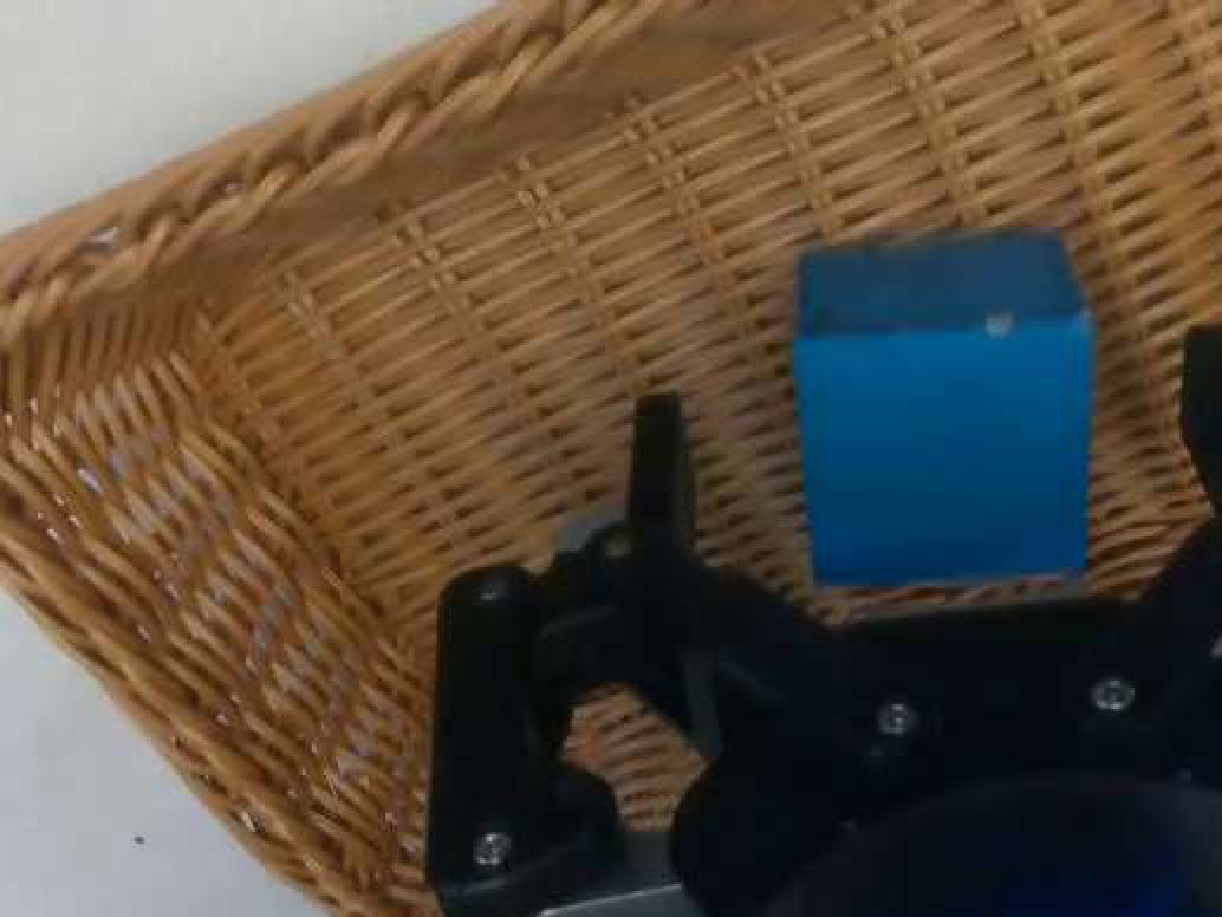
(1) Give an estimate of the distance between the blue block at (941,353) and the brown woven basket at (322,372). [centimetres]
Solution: ~14.0 cm
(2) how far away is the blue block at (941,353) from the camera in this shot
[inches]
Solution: The depth is 9.5 in.
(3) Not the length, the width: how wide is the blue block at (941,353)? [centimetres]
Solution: Roughly 4.9 cm.
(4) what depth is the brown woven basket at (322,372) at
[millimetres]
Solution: 307 mm.
